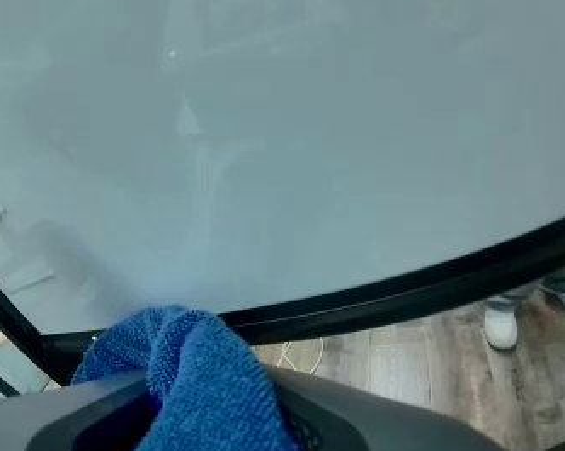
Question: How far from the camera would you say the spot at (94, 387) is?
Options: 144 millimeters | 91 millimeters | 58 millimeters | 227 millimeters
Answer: 58 millimeters

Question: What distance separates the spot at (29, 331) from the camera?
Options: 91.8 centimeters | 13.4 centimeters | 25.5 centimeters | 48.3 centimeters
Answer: 13.4 centimeters

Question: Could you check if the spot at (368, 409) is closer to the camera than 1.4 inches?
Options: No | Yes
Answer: No

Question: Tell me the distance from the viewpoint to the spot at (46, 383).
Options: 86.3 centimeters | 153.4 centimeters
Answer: 86.3 centimeters

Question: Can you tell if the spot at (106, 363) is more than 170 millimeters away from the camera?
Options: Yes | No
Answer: No

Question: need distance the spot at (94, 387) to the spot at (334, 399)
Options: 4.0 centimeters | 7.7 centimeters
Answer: 7.7 centimeters

